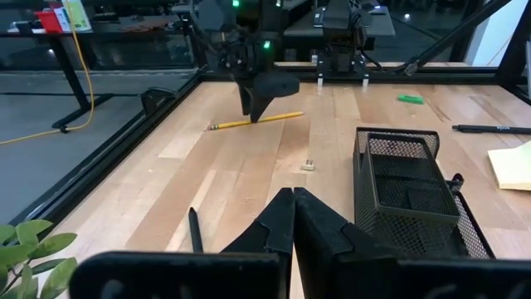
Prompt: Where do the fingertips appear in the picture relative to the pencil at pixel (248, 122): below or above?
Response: Below.

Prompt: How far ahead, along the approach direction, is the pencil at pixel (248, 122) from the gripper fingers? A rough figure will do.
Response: ~41 centimetres.

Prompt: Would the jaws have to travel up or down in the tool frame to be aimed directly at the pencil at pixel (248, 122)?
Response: Down.

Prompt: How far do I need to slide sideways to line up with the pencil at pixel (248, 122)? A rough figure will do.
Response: 5 centimetres left.

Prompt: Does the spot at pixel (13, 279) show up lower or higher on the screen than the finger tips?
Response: Lower.

